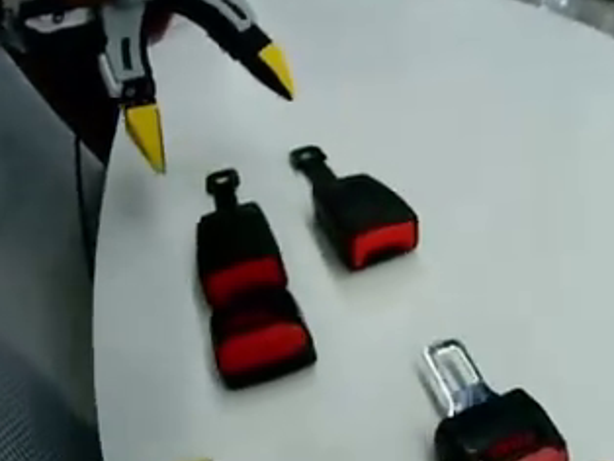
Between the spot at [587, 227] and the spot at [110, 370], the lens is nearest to the spot at [110, 370].
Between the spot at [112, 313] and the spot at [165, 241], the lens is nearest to the spot at [112, 313].
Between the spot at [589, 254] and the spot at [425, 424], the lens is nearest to the spot at [425, 424].
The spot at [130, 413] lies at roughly 0.204 m from the camera.
